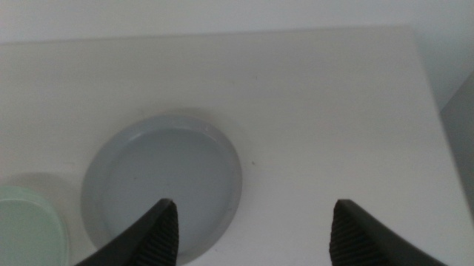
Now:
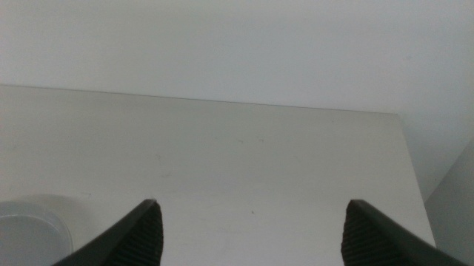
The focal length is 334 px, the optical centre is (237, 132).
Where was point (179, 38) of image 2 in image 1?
out of view
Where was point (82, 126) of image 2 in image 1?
[46, 83]
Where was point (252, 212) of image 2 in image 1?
[254, 161]
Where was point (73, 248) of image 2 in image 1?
[63, 227]
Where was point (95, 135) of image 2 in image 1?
[62, 92]
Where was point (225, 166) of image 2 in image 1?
[217, 110]
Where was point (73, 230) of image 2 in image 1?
[60, 207]
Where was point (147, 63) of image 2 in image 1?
out of view
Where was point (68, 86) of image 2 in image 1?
[21, 36]
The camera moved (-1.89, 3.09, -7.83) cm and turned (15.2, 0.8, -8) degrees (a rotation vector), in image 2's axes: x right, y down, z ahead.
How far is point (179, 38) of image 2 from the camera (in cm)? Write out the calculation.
Same point in image 1: out of view, so can't triangulate
Depth by eye ≈ 54.3 cm
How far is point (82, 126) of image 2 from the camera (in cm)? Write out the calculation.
Same point in image 1: (46, 83)
Lens distortion: small
Without the rotation = (46, 83) rotated by (-15.2, -0.8, 8) degrees = (45, 145)
Parallax in x = 45 − 82 = -37 px
Pixels from centre = 45 − 237 = -192 px
Depth = (focal length × move right − pixels from centre × move ahead) ÷ parallax = (334 × (-1.89) − (-192) × (-7.83)) ÷ (-37) = (-631.26 − 1503.36) ÷ (-37) = -2134.62 ÷ (-37) = 57.7 cm
